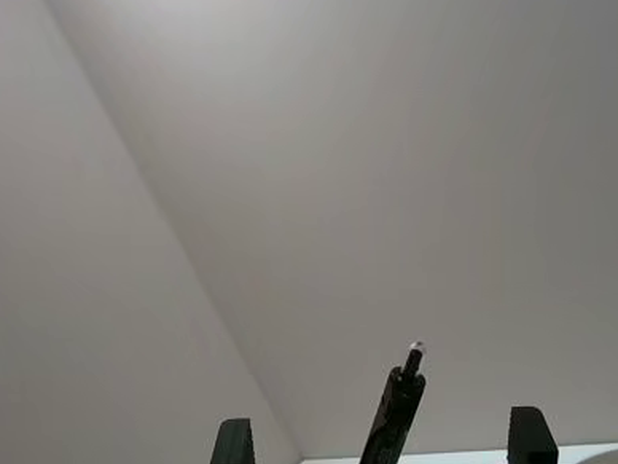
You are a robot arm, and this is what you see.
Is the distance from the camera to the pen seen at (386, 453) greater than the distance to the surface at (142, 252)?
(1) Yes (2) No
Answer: (2) No
